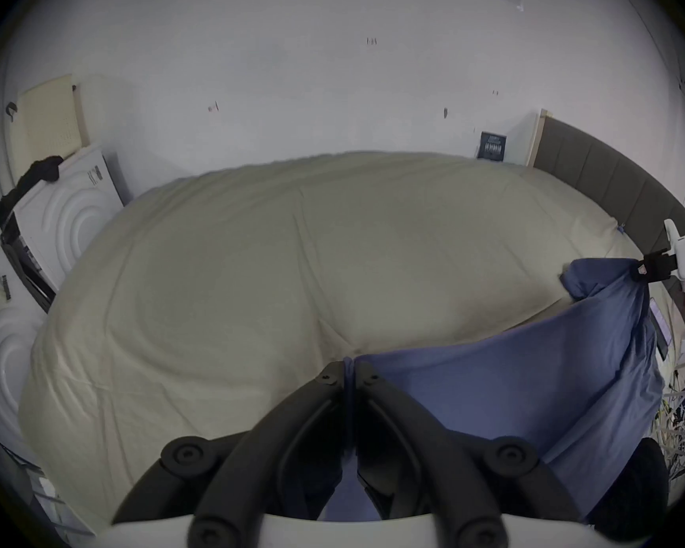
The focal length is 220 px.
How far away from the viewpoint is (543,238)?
38.8cm

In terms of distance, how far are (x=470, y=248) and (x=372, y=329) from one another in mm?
249

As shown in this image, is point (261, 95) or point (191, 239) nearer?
point (191, 239)

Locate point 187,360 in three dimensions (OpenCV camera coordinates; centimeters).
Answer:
(-20.4, 11.6, 23.8)

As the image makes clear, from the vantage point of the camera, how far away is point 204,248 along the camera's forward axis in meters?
0.393

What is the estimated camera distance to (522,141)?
814 millimetres

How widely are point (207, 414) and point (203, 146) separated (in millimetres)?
999

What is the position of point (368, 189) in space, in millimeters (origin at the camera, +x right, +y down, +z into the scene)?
(64, -209, 532)

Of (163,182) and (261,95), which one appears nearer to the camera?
(261,95)

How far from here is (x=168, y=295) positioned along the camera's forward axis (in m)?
0.313

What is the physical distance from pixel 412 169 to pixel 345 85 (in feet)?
1.447

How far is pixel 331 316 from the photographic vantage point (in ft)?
0.940

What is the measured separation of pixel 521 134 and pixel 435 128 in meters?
0.555

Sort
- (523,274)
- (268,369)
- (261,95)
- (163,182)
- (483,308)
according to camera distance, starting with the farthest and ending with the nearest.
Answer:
(163,182) → (261,95) → (523,274) → (483,308) → (268,369)

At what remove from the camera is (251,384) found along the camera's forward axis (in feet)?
0.737

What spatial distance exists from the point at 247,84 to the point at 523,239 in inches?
40.36

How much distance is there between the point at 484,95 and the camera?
2.185 feet

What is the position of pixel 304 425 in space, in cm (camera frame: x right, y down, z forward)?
(-1.3, 5.0, 6.3)

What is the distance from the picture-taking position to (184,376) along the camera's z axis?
0.224 metres

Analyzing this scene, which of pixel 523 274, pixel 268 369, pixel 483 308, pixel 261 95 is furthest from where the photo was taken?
pixel 261 95

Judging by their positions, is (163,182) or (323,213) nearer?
(323,213)

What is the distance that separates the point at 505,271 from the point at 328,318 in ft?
1.025

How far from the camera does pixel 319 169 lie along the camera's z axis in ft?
2.137
